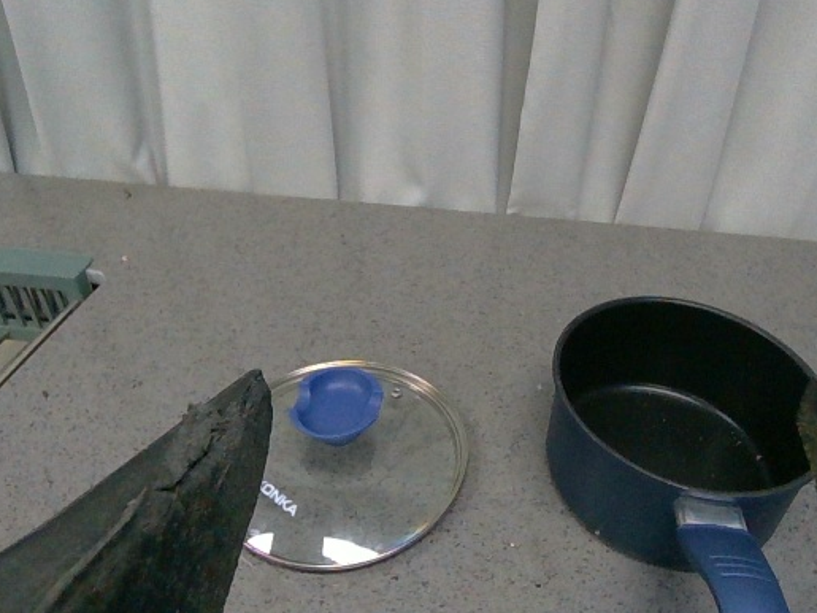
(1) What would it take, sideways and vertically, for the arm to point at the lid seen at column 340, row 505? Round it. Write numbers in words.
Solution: Left nine centimetres and down twenty-five centimetres
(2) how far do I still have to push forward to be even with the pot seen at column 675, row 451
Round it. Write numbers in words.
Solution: Twenty-four centimetres
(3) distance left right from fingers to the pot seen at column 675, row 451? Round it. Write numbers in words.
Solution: Right thirteen centimetres
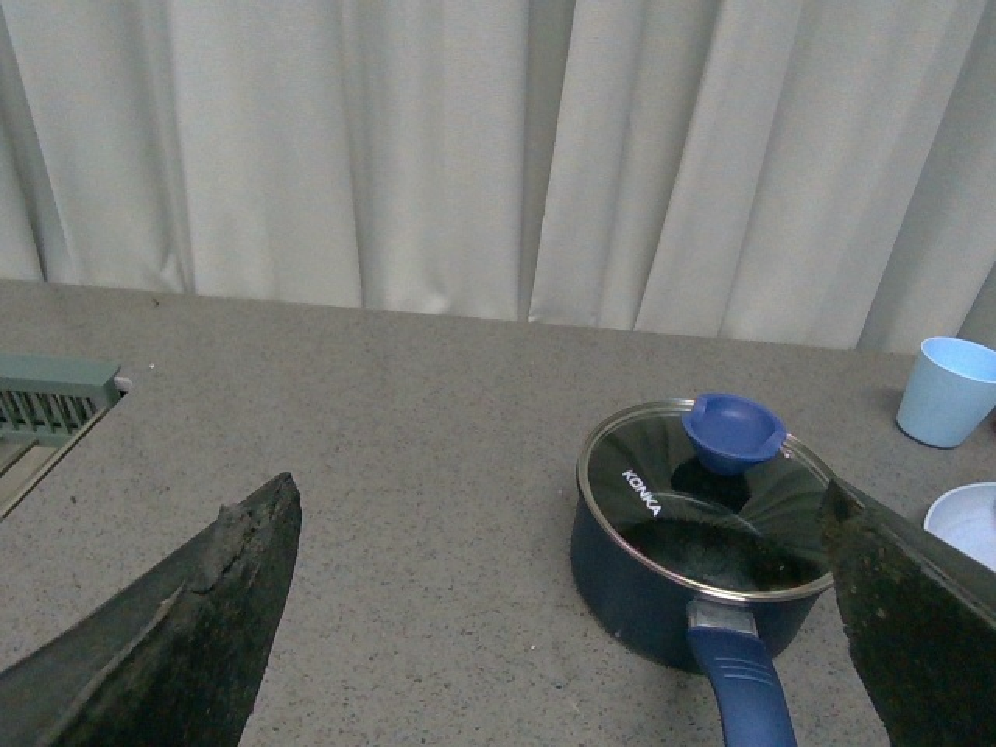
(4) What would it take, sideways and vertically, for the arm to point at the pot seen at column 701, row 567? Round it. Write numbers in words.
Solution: Right ten centimetres and down nineteen centimetres
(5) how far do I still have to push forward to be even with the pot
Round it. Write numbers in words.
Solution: Sixteen centimetres
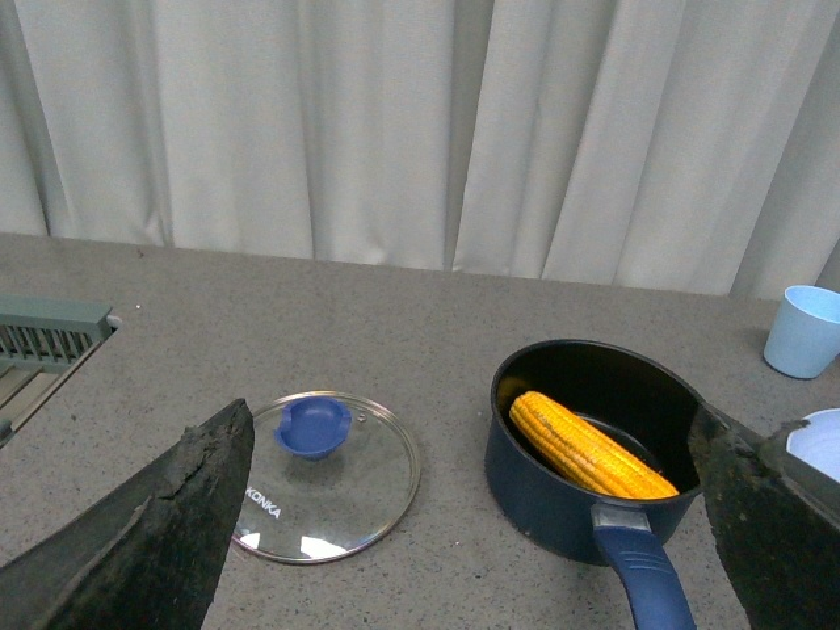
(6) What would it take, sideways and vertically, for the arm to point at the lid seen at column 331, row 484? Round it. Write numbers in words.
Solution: Left eight centimetres and down twenty-six centimetres
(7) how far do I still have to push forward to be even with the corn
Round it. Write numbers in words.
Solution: Twenty centimetres
